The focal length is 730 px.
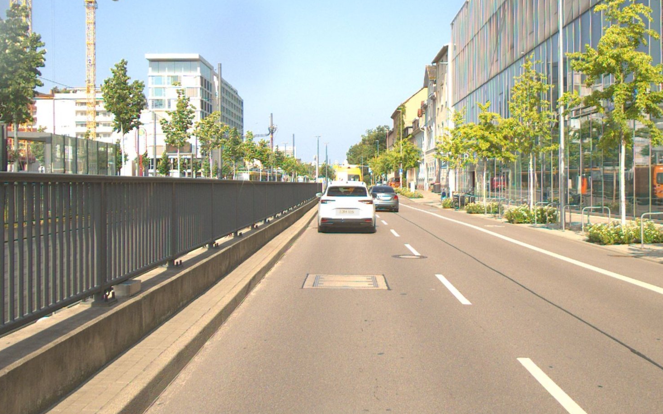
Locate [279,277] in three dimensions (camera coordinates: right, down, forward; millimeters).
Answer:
(-831, 1074, 11776)

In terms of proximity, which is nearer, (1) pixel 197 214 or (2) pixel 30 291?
(2) pixel 30 291

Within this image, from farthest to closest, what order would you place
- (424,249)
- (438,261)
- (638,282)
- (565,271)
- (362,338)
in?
(424,249) → (438,261) → (565,271) → (638,282) → (362,338)

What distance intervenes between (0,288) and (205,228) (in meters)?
6.11

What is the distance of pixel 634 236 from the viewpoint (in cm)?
1985

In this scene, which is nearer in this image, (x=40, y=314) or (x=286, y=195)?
(x=40, y=314)

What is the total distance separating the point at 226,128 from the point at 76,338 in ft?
151

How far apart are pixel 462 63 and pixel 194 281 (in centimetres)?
6310

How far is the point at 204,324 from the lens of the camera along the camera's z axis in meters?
7.16

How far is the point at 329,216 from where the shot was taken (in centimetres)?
2199

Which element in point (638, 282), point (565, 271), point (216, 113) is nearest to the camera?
point (638, 282)

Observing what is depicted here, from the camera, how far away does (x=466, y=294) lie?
32.9 ft

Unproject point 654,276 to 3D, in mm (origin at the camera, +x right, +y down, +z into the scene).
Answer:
(5516, 1142, 12322)

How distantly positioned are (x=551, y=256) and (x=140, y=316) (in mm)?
11205

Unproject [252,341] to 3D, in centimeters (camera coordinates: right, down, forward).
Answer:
(-76, 124, 712)

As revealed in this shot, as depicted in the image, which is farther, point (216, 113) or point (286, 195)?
point (216, 113)

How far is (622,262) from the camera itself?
14.6 meters

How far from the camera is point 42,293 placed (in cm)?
480

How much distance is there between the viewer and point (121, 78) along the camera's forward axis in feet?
97.2

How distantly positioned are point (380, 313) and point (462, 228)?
16618mm

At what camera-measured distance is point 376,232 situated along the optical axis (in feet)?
74.4

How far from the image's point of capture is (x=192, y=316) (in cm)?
746

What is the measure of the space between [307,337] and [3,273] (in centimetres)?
343
